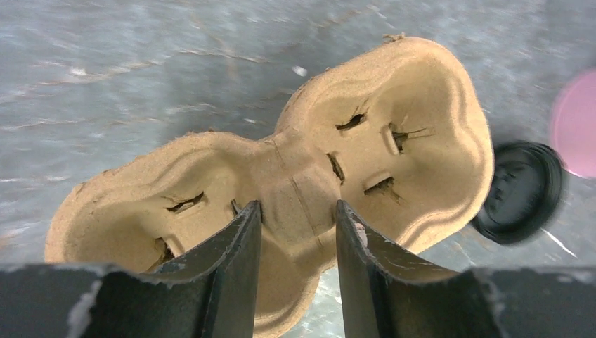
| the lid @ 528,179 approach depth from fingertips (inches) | 3.3 |
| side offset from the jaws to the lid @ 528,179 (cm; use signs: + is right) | 20.6 |
